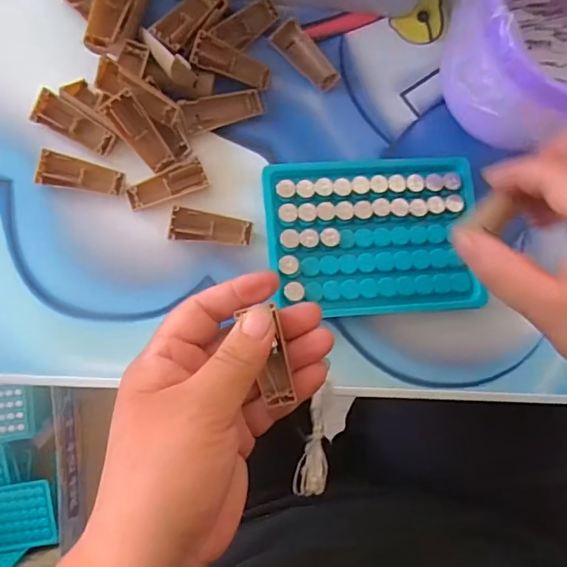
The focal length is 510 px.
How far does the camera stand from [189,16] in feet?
1.035

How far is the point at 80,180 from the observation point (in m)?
0.301

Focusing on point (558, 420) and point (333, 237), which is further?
point (558, 420)

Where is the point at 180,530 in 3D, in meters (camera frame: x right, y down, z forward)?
(-0.040, 0.095, 0.198)

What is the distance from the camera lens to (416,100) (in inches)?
13.49

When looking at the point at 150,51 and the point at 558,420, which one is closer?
the point at 150,51

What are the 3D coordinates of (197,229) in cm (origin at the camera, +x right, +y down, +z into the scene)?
(-5.2, -3.2, 30.5)

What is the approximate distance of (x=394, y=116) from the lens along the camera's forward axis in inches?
13.37

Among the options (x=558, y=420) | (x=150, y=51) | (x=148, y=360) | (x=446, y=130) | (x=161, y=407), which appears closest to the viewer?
(x=161, y=407)

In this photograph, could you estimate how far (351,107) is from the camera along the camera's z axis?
0.338 metres

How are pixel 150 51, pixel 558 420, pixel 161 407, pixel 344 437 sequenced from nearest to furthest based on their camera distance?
pixel 161 407 < pixel 150 51 < pixel 558 420 < pixel 344 437

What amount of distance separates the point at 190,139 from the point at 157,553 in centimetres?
22.5

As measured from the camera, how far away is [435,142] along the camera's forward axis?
0.336m

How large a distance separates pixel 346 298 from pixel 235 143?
0.120 m

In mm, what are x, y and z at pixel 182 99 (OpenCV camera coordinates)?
(-61, -112, 309)

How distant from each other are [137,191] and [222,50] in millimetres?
102

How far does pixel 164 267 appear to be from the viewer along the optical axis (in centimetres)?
30.6

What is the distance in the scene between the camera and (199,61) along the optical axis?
0.310 metres

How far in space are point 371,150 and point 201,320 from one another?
0.548ft

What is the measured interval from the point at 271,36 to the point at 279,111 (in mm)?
48

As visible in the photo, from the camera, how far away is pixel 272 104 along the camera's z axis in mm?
330

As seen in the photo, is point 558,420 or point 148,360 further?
point 558,420

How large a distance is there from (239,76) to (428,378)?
22.3 centimetres
